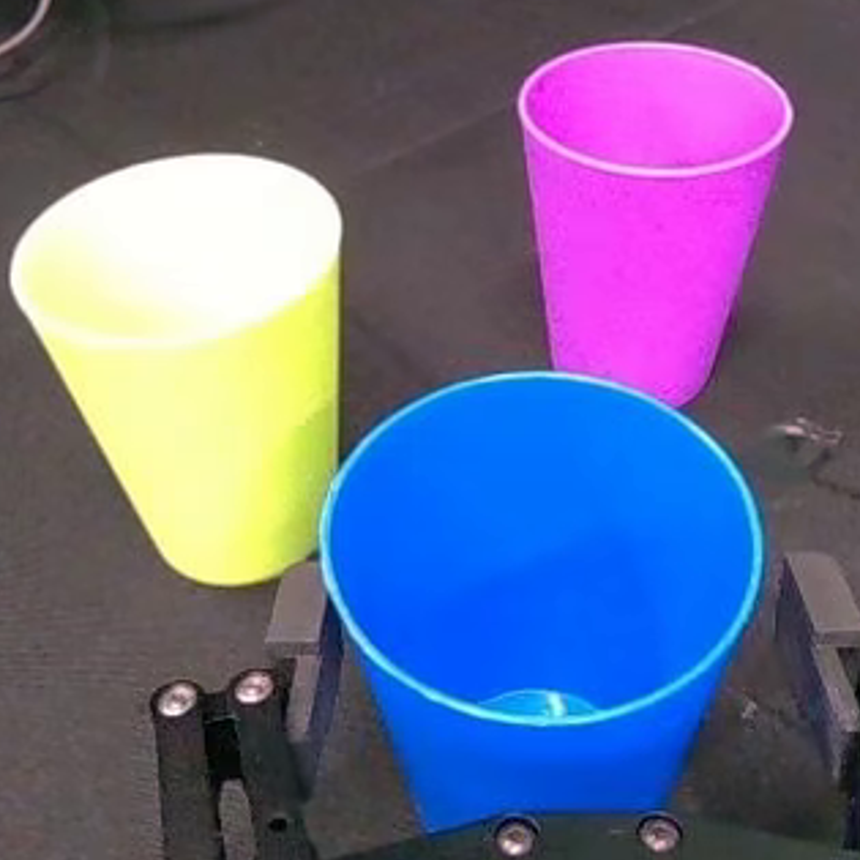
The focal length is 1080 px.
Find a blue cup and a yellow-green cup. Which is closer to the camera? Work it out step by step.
Blue cup: pixel (544, 547), depth: about 19.1 cm
Yellow-green cup: pixel (181, 279), depth: about 24.0 cm
Depths: 19.1 < 24.0
Closer to the camera: blue cup
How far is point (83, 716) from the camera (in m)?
0.220
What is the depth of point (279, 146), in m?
0.399
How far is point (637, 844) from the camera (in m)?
0.121
